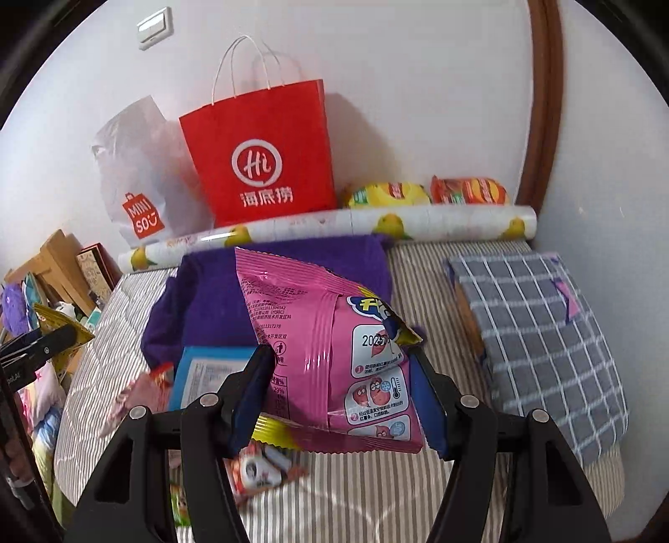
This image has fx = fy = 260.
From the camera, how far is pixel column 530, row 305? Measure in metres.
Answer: 0.278 metres
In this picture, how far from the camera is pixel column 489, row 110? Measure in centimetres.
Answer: 37.6 centimetres
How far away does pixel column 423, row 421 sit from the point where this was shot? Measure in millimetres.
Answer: 81 millimetres
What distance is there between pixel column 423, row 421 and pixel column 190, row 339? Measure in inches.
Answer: 13.5 inches
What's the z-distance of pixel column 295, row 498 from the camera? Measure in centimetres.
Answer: 18.1 centimetres
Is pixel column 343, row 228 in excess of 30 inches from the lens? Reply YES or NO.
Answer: NO
